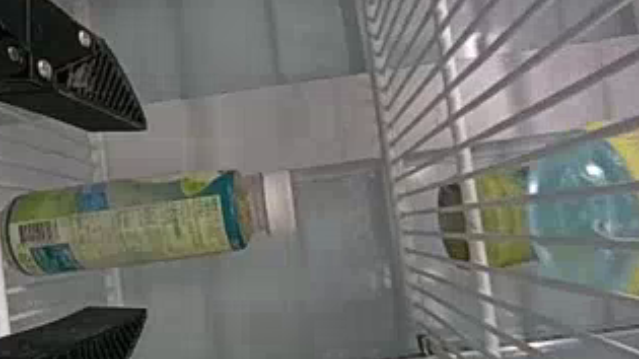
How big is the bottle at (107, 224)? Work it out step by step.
Physical size ≈ 16.0 cm
Opposite edges: (2, 238), (262, 205)
Size in the image = √((262 − 2)² + (238 − 205)²) = 262 px
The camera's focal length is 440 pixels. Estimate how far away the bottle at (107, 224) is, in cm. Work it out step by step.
Depth = focal length × physical size ÷ size in the image = 440 × 16.0 ÷ 262 = 26.9 cm
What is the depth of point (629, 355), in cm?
13.7
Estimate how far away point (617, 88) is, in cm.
41.7
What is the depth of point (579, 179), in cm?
15.6
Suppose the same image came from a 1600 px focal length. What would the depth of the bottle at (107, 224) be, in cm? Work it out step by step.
Depth = focal length × physical size ÷ size in the image = 1600 × 16.0 ÷ 262 = 97.7 cm
